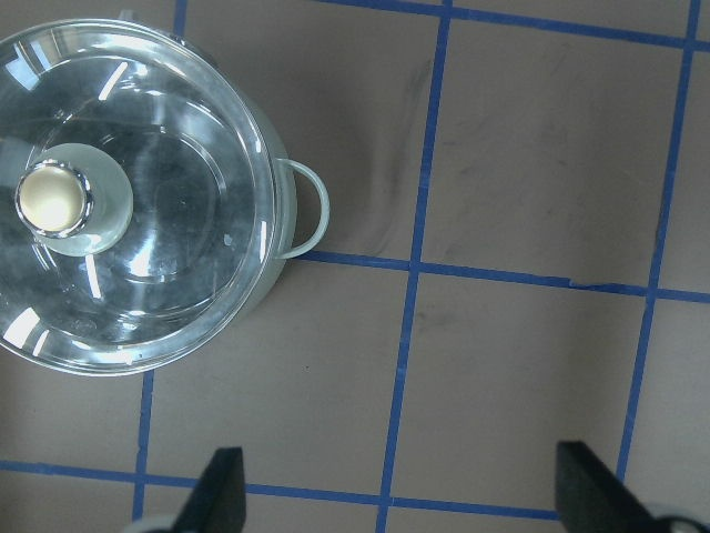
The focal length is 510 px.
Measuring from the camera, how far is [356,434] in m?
0.509

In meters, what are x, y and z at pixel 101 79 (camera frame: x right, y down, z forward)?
(-0.189, -0.133, 0.371)

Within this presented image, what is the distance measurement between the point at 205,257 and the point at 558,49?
0.374 m

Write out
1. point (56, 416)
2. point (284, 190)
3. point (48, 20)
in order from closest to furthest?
point (284, 190)
point (48, 20)
point (56, 416)

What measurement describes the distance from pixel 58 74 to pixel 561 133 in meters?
0.427

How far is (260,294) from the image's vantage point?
407 millimetres

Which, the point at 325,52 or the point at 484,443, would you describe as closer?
the point at 325,52

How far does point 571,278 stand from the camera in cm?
50.3

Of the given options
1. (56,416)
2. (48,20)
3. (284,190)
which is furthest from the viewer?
(56,416)

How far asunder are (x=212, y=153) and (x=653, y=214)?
41.6cm

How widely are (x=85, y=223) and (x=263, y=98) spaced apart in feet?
0.769

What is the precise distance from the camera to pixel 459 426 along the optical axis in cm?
51.2

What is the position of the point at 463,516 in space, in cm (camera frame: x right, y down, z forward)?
(10.3, 25.8, 52.2)

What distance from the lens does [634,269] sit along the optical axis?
19.85 inches

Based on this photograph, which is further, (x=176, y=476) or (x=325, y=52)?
(x=176, y=476)

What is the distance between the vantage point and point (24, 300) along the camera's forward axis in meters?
0.374

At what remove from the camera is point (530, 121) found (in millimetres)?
488

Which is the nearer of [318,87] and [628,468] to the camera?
[318,87]

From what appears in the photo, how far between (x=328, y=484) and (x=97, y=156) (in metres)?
0.374

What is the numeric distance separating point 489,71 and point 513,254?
175 mm

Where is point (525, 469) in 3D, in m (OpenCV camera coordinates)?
(0.166, 0.209, 0.519)

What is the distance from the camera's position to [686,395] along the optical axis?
0.518 m

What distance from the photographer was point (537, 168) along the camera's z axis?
0.492 meters
